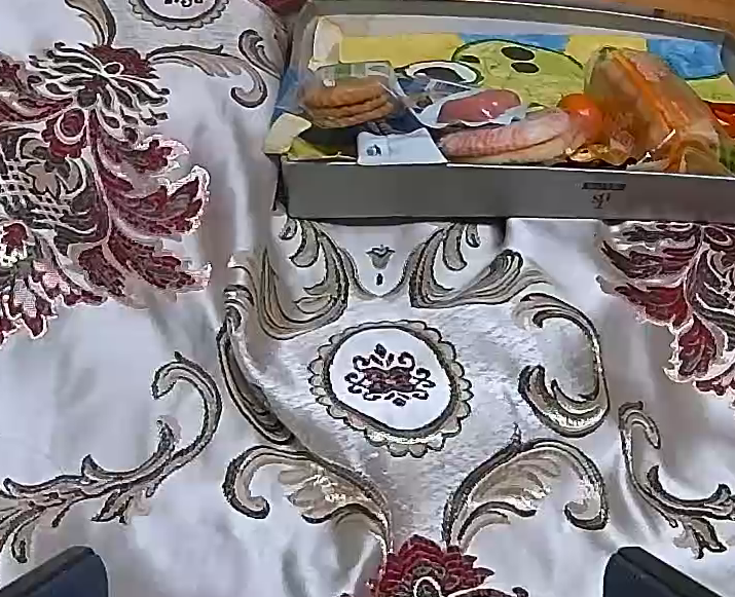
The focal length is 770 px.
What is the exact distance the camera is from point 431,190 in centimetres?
39.7

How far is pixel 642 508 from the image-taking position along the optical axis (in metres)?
0.287

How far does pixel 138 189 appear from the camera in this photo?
0.352 m

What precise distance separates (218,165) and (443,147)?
12.1cm

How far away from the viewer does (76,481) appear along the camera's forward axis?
0.860 feet

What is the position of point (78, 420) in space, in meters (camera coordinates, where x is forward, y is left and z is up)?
(0.275, 0.110, -0.045)

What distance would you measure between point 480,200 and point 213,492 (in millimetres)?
214

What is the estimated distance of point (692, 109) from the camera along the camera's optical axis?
0.406 m

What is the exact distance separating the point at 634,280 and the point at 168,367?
22.7 cm

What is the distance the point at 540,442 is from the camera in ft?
0.969

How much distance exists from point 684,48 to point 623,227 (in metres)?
0.277

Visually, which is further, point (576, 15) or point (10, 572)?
point (576, 15)

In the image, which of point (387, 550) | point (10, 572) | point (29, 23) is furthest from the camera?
point (29, 23)

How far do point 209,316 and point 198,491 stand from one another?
0.299 ft

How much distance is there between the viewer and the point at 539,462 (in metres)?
0.292

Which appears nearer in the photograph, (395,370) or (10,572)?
(10,572)

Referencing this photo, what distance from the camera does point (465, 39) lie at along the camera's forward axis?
58.0 cm

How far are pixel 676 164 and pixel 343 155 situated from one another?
183 mm

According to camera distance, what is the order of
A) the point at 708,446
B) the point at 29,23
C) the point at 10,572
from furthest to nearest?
1. the point at 29,23
2. the point at 708,446
3. the point at 10,572

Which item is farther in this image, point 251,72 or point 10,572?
point 251,72

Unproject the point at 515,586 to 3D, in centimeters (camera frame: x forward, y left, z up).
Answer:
(25.6, -5.3, -10.1)

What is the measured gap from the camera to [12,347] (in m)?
0.281

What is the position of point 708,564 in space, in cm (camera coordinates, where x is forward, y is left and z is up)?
(26.2, -13.2, -10.0)
